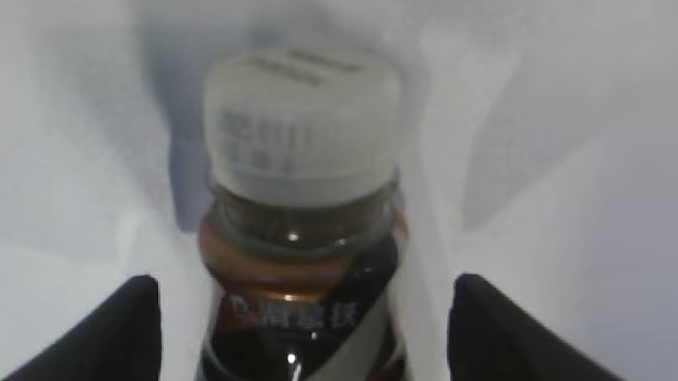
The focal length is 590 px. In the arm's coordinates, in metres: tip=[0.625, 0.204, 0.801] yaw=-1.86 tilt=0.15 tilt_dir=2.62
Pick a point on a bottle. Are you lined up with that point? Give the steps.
Bottle: at (302, 362)
Going straight down, the gripper lands at: (306, 318)
Gap right in the picture ≈ 0.000 m
Gap up in the picture ≈ 0.011 m (measured parallel to the ground, though from here the point appears below the landing spot)
Picture right, in the arm's axes = (cos(yaw), sin(yaw)) = (cos(-1.86), sin(-1.86)) = (-0.285, -0.958)
Picture up, in the arm's axes = (-sin(yaw), cos(yaw)) = (0.958, -0.285)
Move = gap right * picture right + gap up * picture up = 0.000 * (-0.285, -0.958) + 0.011 * (0.958, -0.285) = (0.011, -0.003) m
New position = tip + move = (0.625, 0.204) + (0.011, -0.003) = (0.636, 0.201) m
Length of the move = sqrt(0.011^2 + (-0.003)^2) = 0.011 m
Lined up (within 0.02 m)? 0.011 < 0.02, so yes
